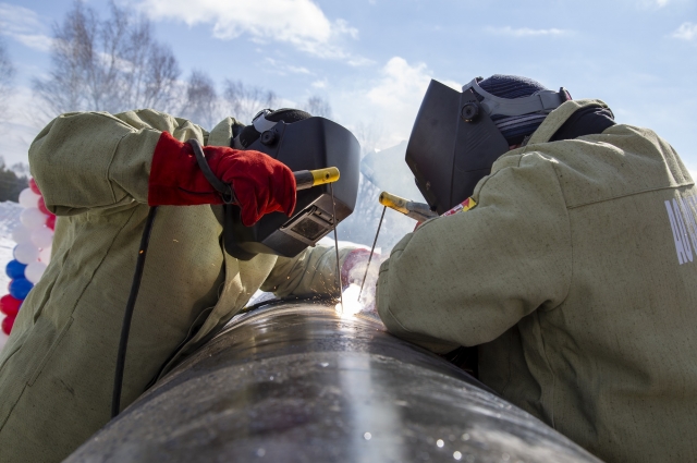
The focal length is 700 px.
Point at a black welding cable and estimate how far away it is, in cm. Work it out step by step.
Location: (129, 315)
Endpoints: (111, 415), (150, 208)
Span in the image = sqrt((150 - 111)**2 + (415 - 208)**2) = 211 px
True span ~ 38.8 cm
Depth = focal length * true span / span in the image = 700 * 38.8 / 211 = 128.7 cm
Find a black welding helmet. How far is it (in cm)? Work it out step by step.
Location: (472, 132)
Endpoints: (415, 175), (535, 82)
Span in the image = sqrt((535 - 415)**2 + (175 - 82)**2) = 152 px
True span ~ 28.9 cm
Depth = focal length * true span / span in the image = 700 * 28.9 / 152 = 133.1 cm
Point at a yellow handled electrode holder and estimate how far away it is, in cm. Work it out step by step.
Location: (406, 207)
Endpoints: (380, 196), (437, 216)
Span in the image = sqrt((437 - 380)**2 + (216 - 196)**2) = 60 px
True span ~ 12.4 cm
Depth = focal length * true span / span in the image = 700 * 12.4 / 60 = 144.7 cm
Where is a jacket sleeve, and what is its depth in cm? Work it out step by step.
Location: (481, 262)
Endpoints: (394, 333), (562, 194)
Span in the image = sqrt((562 - 394)**2 + (333 - 194)**2) = 218 px
True span ~ 31.5 cm
Depth = focal length * true span / span in the image = 700 * 31.5 / 218 = 101.1 cm
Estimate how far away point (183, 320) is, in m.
1.428
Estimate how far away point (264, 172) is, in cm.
124.7
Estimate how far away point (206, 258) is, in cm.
145.4
